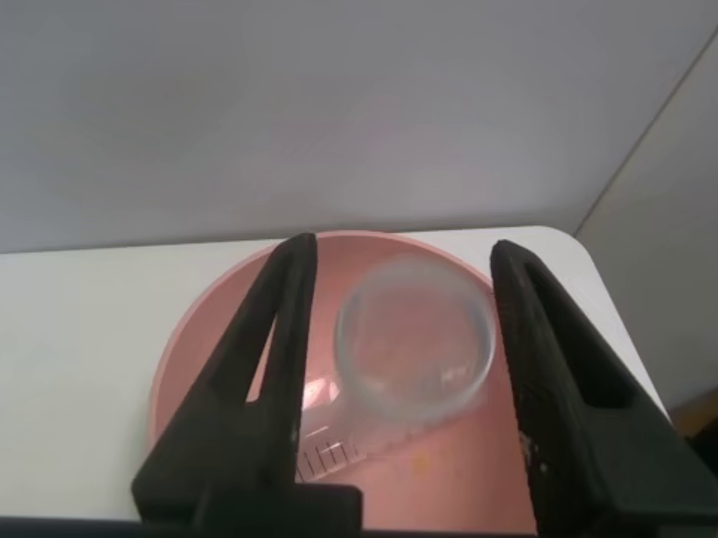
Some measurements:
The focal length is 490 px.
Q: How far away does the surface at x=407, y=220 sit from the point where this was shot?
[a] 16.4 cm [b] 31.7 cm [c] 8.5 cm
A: b
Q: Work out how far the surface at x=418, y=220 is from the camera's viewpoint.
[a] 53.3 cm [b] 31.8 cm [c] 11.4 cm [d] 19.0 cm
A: b
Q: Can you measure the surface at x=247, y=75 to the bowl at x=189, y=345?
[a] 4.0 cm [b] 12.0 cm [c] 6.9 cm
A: b
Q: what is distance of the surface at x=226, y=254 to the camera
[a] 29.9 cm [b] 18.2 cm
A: a
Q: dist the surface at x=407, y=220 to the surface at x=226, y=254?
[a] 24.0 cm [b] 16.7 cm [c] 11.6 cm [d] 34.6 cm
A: c
